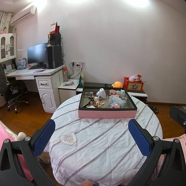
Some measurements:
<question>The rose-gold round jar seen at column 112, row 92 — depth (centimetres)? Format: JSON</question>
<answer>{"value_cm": 51.3}</answer>
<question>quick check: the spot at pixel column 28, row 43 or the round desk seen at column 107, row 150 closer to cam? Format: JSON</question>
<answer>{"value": "round desk seen at column 107, row 150"}</answer>
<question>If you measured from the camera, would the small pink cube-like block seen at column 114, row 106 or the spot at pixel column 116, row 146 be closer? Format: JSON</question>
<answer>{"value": "spot at pixel column 116, row 146"}</answer>
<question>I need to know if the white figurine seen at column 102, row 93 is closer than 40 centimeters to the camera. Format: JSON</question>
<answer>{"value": false}</answer>
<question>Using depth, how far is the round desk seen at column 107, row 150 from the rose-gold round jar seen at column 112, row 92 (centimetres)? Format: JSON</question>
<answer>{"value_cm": 33.3}</answer>
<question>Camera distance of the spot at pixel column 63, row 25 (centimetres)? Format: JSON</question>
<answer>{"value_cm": 118.2}</answer>
